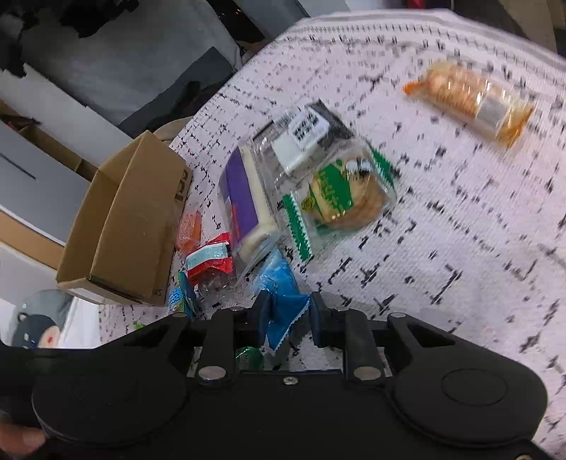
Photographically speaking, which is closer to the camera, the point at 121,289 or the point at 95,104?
the point at 121,289

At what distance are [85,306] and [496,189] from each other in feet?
2.263

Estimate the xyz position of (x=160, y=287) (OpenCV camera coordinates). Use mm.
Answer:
(-143, 62, 259)

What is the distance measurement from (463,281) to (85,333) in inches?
23.88

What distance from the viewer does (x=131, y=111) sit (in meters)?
1.471

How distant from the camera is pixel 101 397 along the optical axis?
0.037 m

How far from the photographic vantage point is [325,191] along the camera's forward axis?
0.554ft

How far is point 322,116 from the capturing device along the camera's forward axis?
19.4 cm

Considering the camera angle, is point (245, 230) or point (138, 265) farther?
point (138, 265)

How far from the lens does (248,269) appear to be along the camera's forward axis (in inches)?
7.75

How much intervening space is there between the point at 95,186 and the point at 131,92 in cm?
159.7

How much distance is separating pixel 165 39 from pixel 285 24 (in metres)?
0.892

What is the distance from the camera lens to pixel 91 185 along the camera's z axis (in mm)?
320

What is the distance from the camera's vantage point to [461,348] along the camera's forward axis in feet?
0.189

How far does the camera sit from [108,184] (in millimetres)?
349

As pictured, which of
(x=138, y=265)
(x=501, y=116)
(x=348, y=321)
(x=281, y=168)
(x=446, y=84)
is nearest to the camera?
(x=348, y=321)

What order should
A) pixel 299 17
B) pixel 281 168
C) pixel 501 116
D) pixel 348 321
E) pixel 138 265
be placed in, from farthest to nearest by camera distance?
pixel 299 17 → pixel 138 265 → pixel 281 168 → pixel 501 116 → pixel 348 321

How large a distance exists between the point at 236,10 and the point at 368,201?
1958 mm

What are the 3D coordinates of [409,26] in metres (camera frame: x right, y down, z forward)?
(0.133, -0.230, 0.205)

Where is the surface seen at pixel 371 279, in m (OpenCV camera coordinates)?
(0.048, 0.028, 0.148)

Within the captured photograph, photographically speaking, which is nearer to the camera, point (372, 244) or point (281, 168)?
point (372, 244)

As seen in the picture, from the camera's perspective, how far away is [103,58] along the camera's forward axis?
1.115m

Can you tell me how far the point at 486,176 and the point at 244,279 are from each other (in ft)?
0.635
